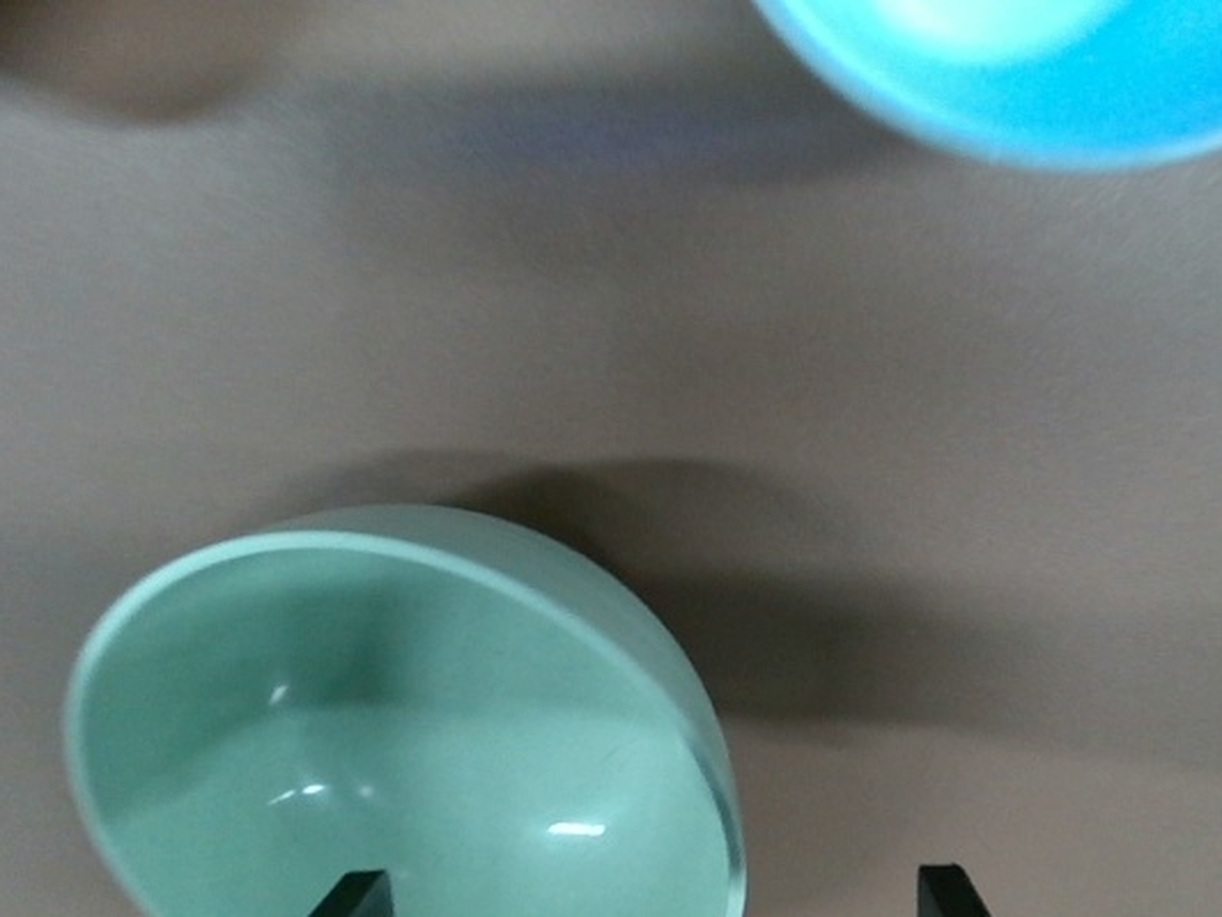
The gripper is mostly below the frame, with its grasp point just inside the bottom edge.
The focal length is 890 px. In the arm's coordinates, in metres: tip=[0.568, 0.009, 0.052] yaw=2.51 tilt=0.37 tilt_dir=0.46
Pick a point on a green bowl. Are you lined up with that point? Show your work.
Green bowl: at (414, 690)
Where the gripper would land: (713, 699)
Error right in the picture ≈ -0.074 m
Error up in the picture ≈ 0.001 m
Picture right, in the arm's axes = (cos(yaw), sin(yaw)) = (cos(2.51), sin(2.51)) = (-0.807, 0.590)
Picture up, in the arm's axes = (-sin(yaw), cos(yaw)) = (-0.590, -0.807)
Move = error right × picture right + error up × picture up = -0.074 × (-0.807, 0.590) + 0.001 × (-0.590, -0.807) = (0.059, -0.044) m
New position = tip + move = (0.568, 0.009) + (0.059, -0.044) = (0.627, -0.035) m
Distance to move = √(0.059² + (-0.044)²) = 0.074 m
Lined up (within 0.02 m)? 0.074 ≥ 0.02, so no
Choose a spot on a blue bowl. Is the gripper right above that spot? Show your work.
Blue bowl: at (1025, 81)
Where the gripper would land: (713, 699)
Error right in the picture ≈ 0.053 m
Error up in the picture ≈ 0.131 m
Picture right, in the arm's axes = (cos(yaw), sin(yaw)) = (cos(2.51), sin(2.51)) = (-0.807, 0.590)
Picture up, in the arm's axes = (-sin(yaw), cos(yaw)) = (-0.590, -0.807)
Move = error right × picture right + error up × picture up = 0.053 × (-0.807, 0.590) + 0.131 × (-0.590, -0.807) = (-0.120, -0.074) m
New position = tip + move = (0.568, 0.009) + (-0.120, -0.074) = (0.448, -0.065) m
Distance to move = √((-0.120)² + (-0.074)²) = 0.141 m
Lined up (within 0.02 m)? 0.141 ≥ 0.02, so no
